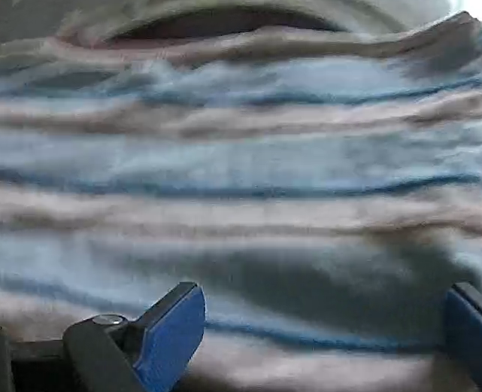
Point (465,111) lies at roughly 0.230 m from the camera.
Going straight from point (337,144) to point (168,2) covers 0.233 m.
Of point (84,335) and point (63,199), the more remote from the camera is point (63,199).
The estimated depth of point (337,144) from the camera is 0.245 m.
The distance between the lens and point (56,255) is 0.235 m.
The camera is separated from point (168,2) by 0.414 m.
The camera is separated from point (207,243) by 0.219 m.
